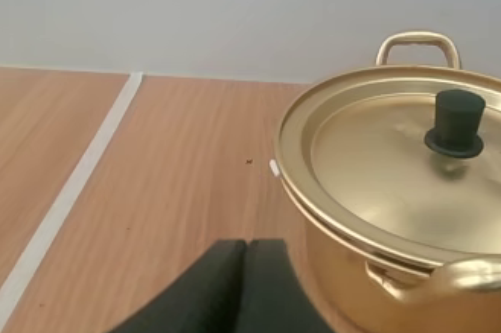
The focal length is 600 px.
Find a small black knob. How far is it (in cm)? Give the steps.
Position in the image: (451, 137)
Edges: (450, 156), (467, 91)
Size in pixels = √((467 − 450)² + (156 − 91)²) = 67 px
True size ≈ 3.2 cm
Distance = focal length × true size / size in pixels = 600 × 3.2 / 67 = 28.7 cm
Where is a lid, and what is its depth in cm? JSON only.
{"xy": [434, 164], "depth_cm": 27.5}
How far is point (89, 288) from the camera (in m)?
0.294
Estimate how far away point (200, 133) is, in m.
0.424
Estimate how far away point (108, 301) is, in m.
0.288
